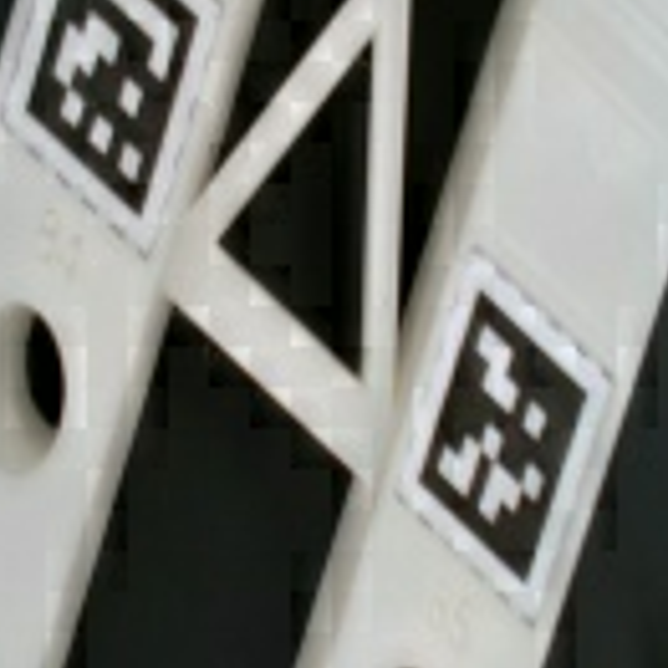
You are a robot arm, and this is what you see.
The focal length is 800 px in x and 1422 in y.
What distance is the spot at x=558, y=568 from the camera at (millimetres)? approx. 130 mm
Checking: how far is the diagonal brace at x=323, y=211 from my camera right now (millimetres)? approx. 155 mm
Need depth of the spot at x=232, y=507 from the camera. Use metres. approx. 0.156 m
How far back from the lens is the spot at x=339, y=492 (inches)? approx. 6.2 in
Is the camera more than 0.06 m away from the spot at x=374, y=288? yes
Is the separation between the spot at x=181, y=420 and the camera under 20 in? yes
